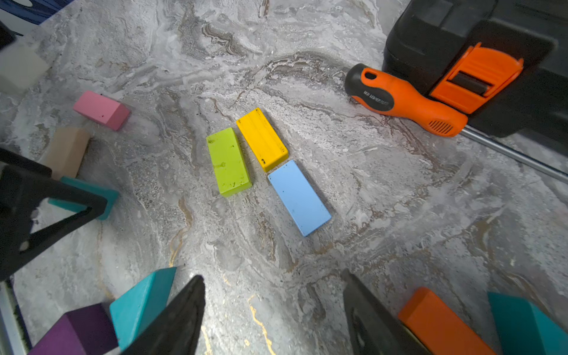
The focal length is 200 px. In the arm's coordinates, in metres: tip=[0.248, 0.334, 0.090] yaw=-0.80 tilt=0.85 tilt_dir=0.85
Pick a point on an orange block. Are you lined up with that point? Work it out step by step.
Orange block: at (448, 338)
Where the gripper would land if lowered vertically: (283, 275)
Offset right in the picture ~ 0.112 m
Offset up in the picture ~ -0.033 m
Picture right, in the arm's axes = (cos(yaw), sin(yaw)) = (cos(-0.80), sin(-0.80)) = (0.697, -0.717)
Picture up, in the arm's axes = (-sin(yaw), cos(yaw)) = (0.717, 0.697)
Move = offset right * picture right + offset up * picture up = 0.112 * (0.697, -0.717) + (-0.033) * (0.717, 0.697) = (0.054, -0.103) m
New position = tip + move = (0.248, 0.334) + (0.054, -0.103) = (0.302, 0.231) m
Distance to move = sqrt(0.054**2 + (-0.103)**2) = 0.116 m
Lined up (within 0.02 m)? 0.116 >= 0.02, so no
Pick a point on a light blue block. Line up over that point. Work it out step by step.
Light blue block: at (306, 209)
Where the gripper would land if lowered vertically: (283, 275)
Offset right in the picture ~ 0.020 m
Offset up in the picture ~ 0.050 m
Picture right, in the arm's axes = (cos(yaw), sin(yaw)) = (cos(-0.80), sin(-0.80)) = (0.697, -0.717)
Picture up, in the arm's axes = (-sin(yaw), cos(yaw)) = (0.717, 0.697)
Move = offset right * picture right + offset up * picture up = 0.020 * (0.697, -0.717) + 0.050 * (0.717, 0.697) = (0.050, 0.021) m
New position = tip + move = (0.248, 0.334) + (0.050, 0.021) = (0.298, 0.355) m
Distance to move = sqrt(0.050**2 + 0.021**2) = 0.054 m
Lined up to begin with (within 0.02 m)? 0.054 >= 0.02, so no
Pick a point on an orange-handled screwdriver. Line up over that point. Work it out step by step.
Orange-handled screwdriver: at (383, 93)
Where the gripper would land if lowered vertically: (283, 275)
Offset right in the picture ~ 0.095 m
Offset up in the picture ~ 0.146 m
Picture right, in the arm's axes = (cos(yaw), sin(yaw)) = (cos(-0.80), sin(-0.80)) = (0.697, -0.717)
Picture up, in the arm's axes = (-sin(yaw), cos(yaw)) = (0.717, 0.697)
Move = offset right * picture right + offset up * picture up = 0.095 * (0.697, -0.717) + 0.146 * (0.717, 0.697) = (0.171, 0.034) m
New position = tip + move = (0.248, 0.334) + (0.171, 0.034) = (0.419, 0.368) m
Distance to move = sqrt(0.171**2 + 0.034**2) = 0.174 m
Lined up to begin with (within 0.02 m)? 0.174 >= 0.02, so no
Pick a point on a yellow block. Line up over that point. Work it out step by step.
Yellow block: at (269, 149)
Where the gripper would land if lowered vertically: (283, 275)
Offset right in the picture ~ -0.013 m
Offset up in the picture ~ 0.104 m
Picture right, in the arm's axes = (cos(yaw), sin(yaw)) = (cos(-0.80), sin(-0.80)) = (0.697, -0.717)
Picture up, in the arm's axes = (-sin(yaw), cos(yaw)) = (0.717, 0.697)
Move = offset right * picture right + offset up * picture up = -0.013 * (0.697, -0.717) + 0.104 * (0.717, 0.697) = (0.066, 0.082) m
New position = tip + move = (0.248, 0.334) + (0.066, 0.082) = (0.314, 0.416) m
Distance to move = sqrt(0.066**2 + 0.082**2) = 0.105 m
Lined up to begin with (within 0.02 m)? 0.105 >= 0.02, so no
